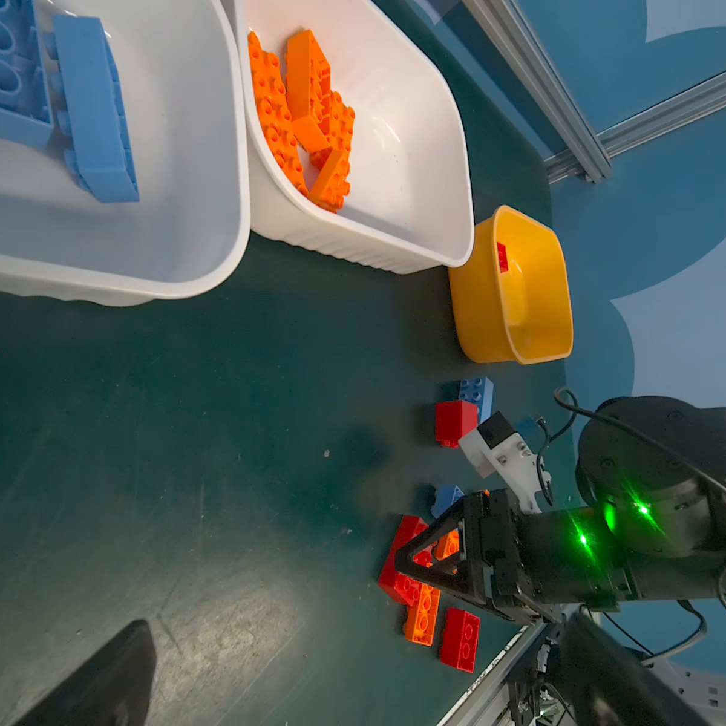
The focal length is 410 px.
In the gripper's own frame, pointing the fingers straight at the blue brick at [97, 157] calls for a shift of 12 cm to the left and 9 cm up.
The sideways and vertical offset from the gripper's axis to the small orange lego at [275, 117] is 6 cm to the left and 12 cm up.
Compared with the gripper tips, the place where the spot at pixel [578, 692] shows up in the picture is lower.
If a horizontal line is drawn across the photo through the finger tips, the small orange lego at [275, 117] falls above it.
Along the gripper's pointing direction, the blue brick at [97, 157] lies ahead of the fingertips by 15 cm.
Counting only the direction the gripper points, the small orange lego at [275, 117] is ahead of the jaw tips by 26 cm.
